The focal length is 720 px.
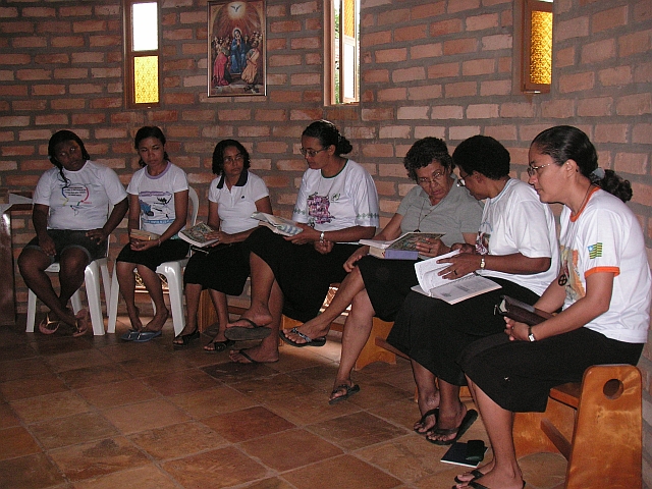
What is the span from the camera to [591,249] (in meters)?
2.30

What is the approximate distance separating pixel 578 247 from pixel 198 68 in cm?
350

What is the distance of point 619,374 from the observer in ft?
7.59

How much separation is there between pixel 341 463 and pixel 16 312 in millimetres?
3434

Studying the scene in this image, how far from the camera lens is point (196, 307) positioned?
14.9 ft

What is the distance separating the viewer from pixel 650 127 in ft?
8.34

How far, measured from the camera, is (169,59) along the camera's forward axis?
5199mm

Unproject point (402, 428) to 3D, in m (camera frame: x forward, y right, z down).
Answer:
(3.19, 0.34, 0.82)

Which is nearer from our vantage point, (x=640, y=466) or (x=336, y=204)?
(x=640, y=466)

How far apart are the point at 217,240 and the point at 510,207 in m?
2.04

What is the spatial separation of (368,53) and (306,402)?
219 centimetres

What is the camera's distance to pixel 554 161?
2445 mm

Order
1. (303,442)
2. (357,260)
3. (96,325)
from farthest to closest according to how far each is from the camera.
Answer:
(96,325) > (357,260) > (303,442)

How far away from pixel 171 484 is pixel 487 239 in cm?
162

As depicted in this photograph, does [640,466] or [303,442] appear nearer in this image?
[640,466]

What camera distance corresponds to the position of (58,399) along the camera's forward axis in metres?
3.58

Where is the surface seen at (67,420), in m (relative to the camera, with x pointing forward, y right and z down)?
(3.31, -1.19, 0.81)

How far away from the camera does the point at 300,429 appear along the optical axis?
3.18 m

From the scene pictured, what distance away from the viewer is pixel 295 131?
4.89 metres

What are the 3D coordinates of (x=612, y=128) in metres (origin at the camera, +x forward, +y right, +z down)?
(2.83, 1.13, -0.45)

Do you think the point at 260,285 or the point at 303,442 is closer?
the point at 303,442

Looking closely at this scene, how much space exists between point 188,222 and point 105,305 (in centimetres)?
101

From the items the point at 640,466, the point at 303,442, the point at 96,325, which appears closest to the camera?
the point at 640,466
